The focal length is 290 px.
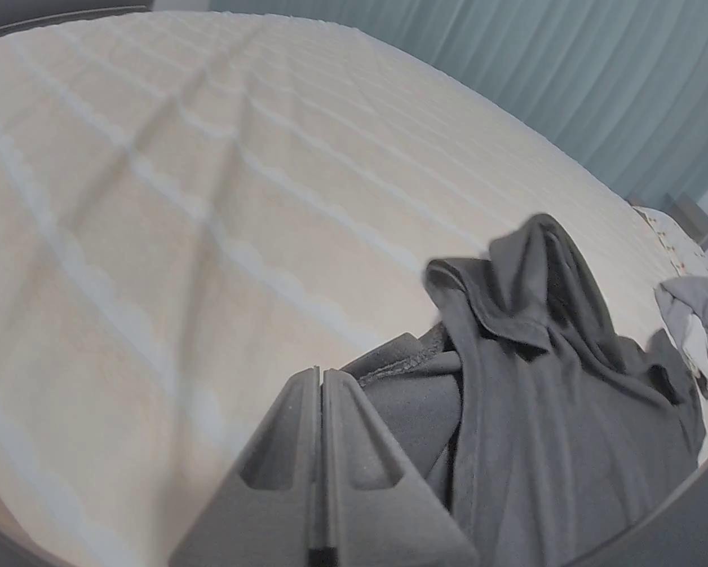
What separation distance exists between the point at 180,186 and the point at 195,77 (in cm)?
18.8

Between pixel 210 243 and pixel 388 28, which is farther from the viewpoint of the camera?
pixel 388 28

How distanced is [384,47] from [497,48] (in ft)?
2.187

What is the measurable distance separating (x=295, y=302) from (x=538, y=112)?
1.639m

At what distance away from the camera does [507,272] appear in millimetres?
190

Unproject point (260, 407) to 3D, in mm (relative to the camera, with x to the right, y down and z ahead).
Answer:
(-39, 54, 120)

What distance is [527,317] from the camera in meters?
0.177

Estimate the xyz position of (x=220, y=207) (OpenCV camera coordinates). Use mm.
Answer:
(-84, -46, 168)

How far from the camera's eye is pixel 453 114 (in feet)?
1.760

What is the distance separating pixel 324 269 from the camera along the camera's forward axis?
177 mm

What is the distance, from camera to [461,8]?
3.237ft

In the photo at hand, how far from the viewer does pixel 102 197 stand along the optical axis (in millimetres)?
131

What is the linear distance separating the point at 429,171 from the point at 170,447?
33.0 cm

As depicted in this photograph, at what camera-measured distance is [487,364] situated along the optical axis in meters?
0.169

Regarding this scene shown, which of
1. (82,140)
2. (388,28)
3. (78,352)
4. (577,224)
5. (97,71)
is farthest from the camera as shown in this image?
(388,28)

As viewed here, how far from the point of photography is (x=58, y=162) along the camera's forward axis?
124 mm

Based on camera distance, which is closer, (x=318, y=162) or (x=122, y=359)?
(x=122, y=359)

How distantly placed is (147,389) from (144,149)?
0.544 feet

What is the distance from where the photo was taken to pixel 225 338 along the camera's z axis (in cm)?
12.9

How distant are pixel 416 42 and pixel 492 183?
1.357 metres

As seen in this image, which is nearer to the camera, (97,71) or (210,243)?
(210,243)

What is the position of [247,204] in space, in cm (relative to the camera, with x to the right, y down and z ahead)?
(-7.0, -5.1, 17.9)

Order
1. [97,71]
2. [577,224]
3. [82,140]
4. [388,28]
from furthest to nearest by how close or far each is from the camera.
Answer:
[388,28], [577,224], [97,71], [82,140]
